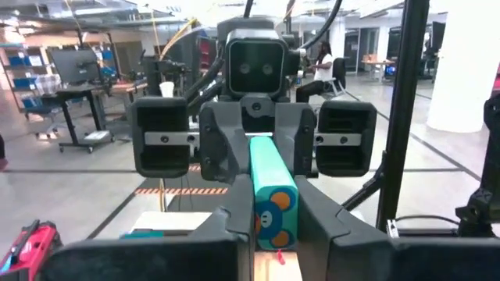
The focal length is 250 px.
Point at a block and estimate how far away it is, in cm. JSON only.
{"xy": [269, 167], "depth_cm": 10.8}
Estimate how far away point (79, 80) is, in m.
3.877
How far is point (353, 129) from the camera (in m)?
0.207
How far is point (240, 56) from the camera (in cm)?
19.7
